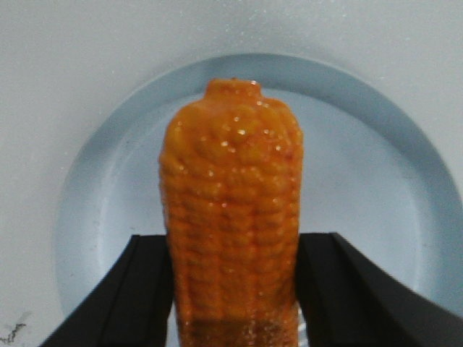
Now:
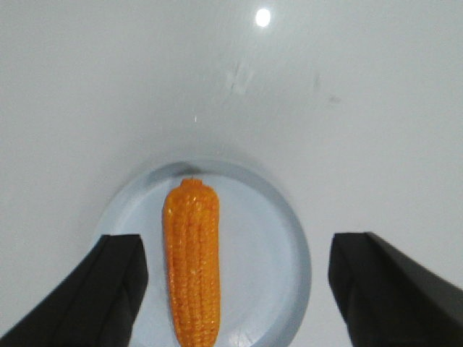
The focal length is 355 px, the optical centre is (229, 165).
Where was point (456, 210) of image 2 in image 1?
out of view
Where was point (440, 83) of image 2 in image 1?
out of view
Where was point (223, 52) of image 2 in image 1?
out of view
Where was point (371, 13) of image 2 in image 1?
out of view
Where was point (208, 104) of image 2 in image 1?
out of view
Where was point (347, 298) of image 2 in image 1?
on the gripper
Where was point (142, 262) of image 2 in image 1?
on the gripper
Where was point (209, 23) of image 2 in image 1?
out of view
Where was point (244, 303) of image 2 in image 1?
hidden
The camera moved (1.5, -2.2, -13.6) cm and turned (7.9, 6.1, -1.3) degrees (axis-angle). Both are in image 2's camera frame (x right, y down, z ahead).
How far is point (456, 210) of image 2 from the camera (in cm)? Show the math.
Match in image 1: out of view, so can't triangulate
Depth ≈ 32.2 cm
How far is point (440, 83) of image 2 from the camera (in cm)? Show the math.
Match in image 1: out of view, so can't triangulate
Depth ≈ 33.0 cm
